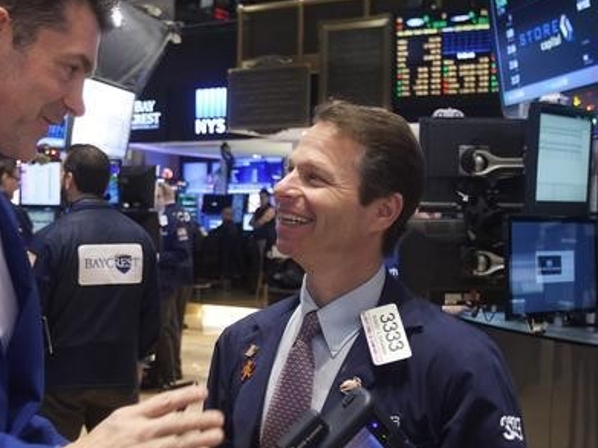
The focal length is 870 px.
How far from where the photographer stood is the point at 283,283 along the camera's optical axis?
9.02 m

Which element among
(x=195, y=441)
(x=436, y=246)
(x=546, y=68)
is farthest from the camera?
(x=546, y=68)

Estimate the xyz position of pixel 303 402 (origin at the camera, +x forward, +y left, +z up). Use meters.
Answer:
(1.56, -0.01, -0.32)

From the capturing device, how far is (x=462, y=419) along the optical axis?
1.46m

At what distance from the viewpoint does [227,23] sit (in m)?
14.6

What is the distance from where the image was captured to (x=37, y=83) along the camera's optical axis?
4.03 ft

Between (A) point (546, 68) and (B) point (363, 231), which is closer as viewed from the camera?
(B) point (363, 231)

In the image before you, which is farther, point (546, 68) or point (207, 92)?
point (207, 92)

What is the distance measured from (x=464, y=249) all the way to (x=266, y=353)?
2.47 m

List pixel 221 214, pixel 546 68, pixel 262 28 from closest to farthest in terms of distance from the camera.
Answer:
pixel 546 68 → pixel 262 28 → pixel 221 214

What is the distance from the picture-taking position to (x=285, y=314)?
1.76m

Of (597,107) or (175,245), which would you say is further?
(175,245)

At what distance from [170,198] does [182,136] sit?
739cm

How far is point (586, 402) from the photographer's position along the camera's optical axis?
3.46m

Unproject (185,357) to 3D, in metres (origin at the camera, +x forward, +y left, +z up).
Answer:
(9.80, 1.28, -1.51)

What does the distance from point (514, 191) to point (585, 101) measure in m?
1.29

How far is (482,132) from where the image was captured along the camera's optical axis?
413 cm

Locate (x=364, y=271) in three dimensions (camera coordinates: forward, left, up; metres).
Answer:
(1.69, -0.12, -0.09)

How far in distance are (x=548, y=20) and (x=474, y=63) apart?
373 cm

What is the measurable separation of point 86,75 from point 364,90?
9287 millimetres

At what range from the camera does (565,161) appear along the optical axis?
383 cm

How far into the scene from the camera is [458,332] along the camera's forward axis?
62.1 inches

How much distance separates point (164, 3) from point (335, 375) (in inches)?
532
